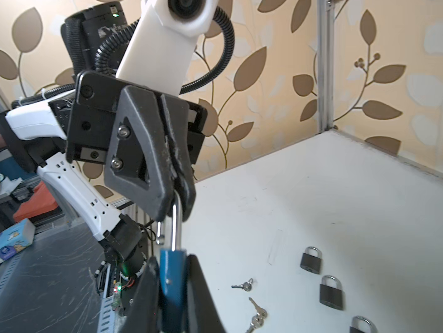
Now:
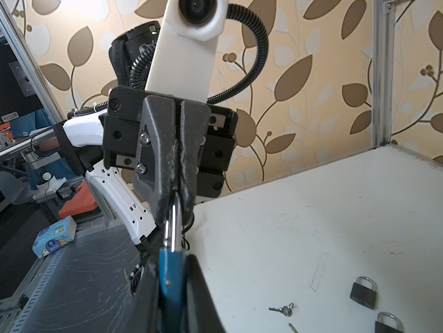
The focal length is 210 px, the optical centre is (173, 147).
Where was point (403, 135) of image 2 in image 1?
[342, 121]
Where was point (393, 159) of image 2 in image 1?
[335, 143]
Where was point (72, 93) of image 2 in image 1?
[20, 83]
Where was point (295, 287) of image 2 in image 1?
[254, 264]
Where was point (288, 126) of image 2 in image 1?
[247, 114]
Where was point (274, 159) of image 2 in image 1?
[235, 146]
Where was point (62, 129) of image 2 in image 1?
[5, 120]
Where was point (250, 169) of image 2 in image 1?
[214, 158]
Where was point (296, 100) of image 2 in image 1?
[253, 90]
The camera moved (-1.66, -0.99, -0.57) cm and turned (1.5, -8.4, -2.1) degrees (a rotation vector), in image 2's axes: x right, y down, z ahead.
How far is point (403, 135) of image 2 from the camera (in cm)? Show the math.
Match in image 1: (342, 121)
Lens distortion: small
Corrected for the turn = (342, 121) rotated by (-1.5, 8.4, 2.1) degrees = (400, 131)
Shift in y = 131 - 135 = -4 px, too small to triangulate
Depth ≈ 66.0 cm
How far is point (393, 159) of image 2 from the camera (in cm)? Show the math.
Match in image 1: (335, 143)
Lens distortion: small
Corrected for the turn = (335, 143) rotated by (-1.5, 8.4, 2.1) degrees = (391, 156)
Shift in y = 156 - 159 = -3 px, too small to triangulate
Depth ≈ 62.4 cm
